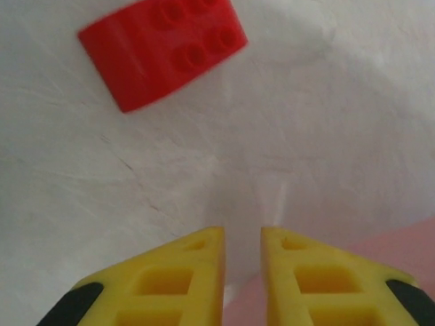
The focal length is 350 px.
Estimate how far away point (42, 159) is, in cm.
10.8
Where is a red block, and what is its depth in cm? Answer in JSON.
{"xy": [163, 40], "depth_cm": 11.7}
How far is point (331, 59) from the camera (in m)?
0.208
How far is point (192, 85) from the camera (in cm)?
14.5
